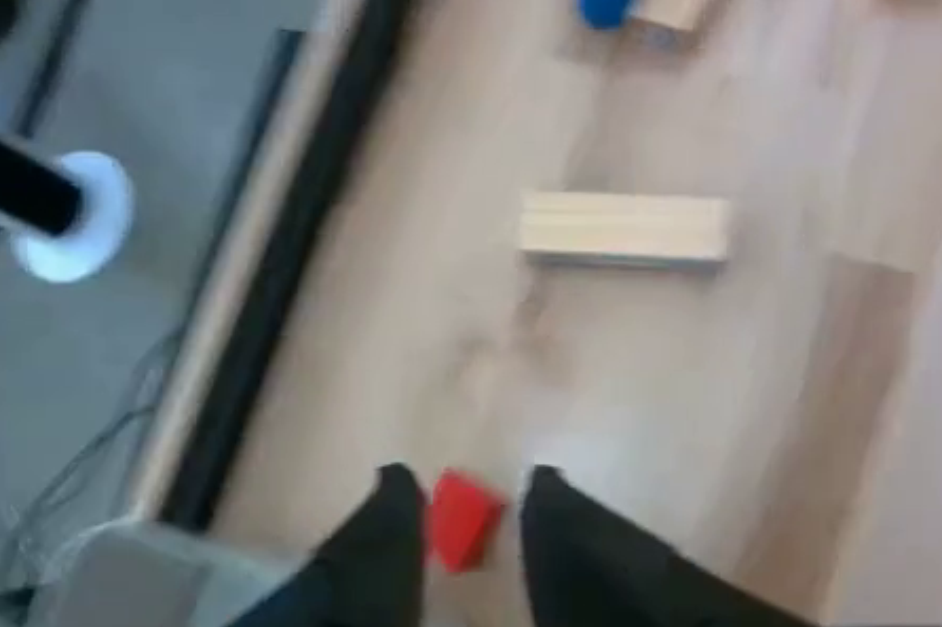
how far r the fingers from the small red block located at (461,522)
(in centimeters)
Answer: Estimated at 15.1 centimeters.
